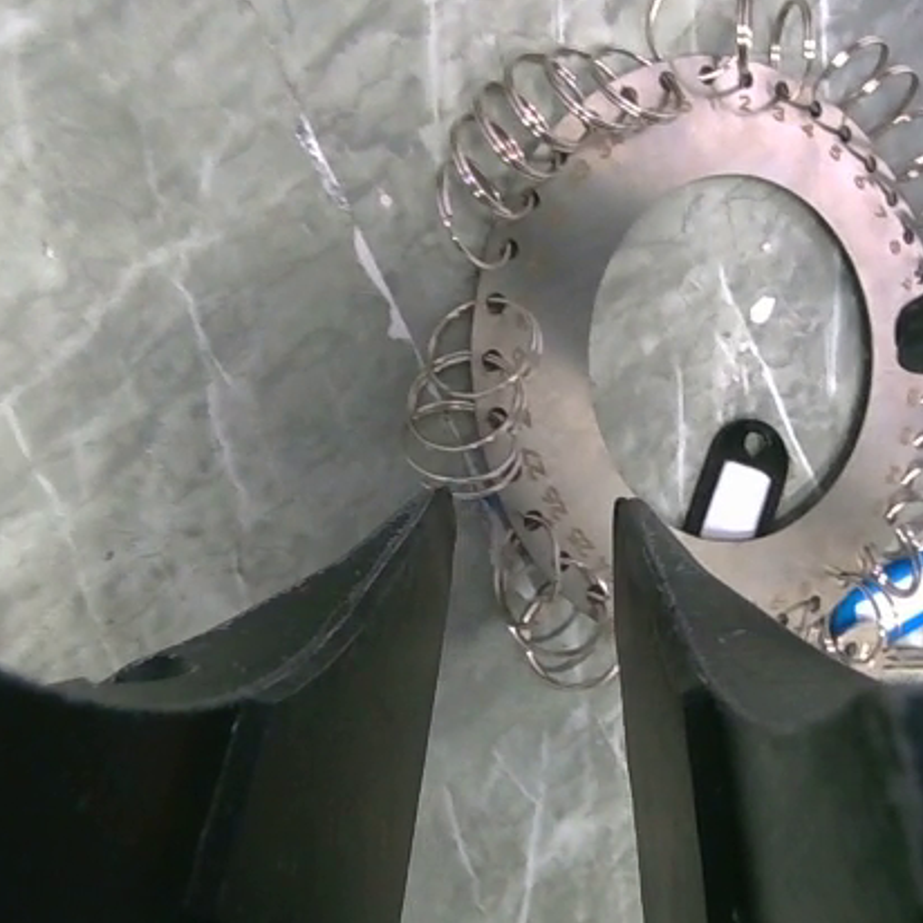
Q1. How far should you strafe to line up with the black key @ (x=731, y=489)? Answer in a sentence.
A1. The left/right gap between the gripper fingers and the black key @ (x=731, y=489) measures 45 mm right.

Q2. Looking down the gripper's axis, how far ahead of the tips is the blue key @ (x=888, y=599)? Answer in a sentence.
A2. Only counting the approach direction, the blue key @ (x=888, y=599) is forward of the fingertip plane by 34 mm.

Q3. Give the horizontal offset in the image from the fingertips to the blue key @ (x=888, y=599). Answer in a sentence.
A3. The left-right offset of the blue key @ (x=888, y=599) with respect to the end effector is 95 mm right.

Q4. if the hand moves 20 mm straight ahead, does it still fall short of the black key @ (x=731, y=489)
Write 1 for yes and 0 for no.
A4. 1

